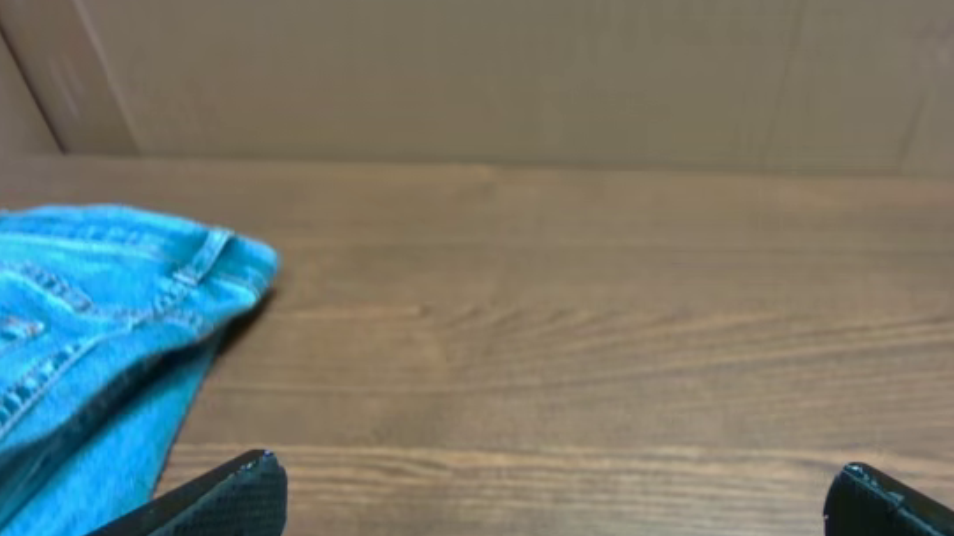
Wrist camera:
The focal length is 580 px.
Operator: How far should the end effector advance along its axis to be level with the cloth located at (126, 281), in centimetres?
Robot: Something like 22.3 centimetres.
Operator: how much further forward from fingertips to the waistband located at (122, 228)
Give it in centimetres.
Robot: About 25.8 centimetres.
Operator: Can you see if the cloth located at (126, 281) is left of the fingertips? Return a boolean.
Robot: True
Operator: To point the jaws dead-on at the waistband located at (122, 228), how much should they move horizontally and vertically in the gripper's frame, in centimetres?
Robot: Move 27.2 centimetres to the left and 5.3 centimetres down.
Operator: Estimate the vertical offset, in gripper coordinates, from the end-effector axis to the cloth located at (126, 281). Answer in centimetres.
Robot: In the gripper's own frame, the vertical correction needed to align with the cloth located at (126, 281) is 7.2 centimetres down.
